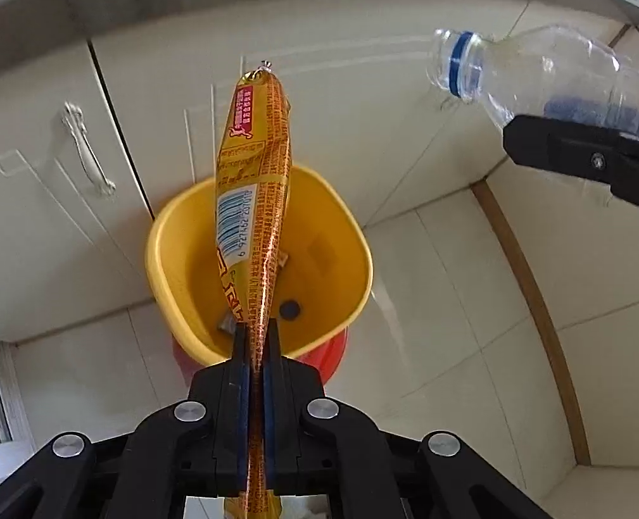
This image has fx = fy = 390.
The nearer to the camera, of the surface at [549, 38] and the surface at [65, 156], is the surface at [549, 38].
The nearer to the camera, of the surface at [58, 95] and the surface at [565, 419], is the surface at [58, 95].
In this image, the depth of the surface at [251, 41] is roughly 251 mm.
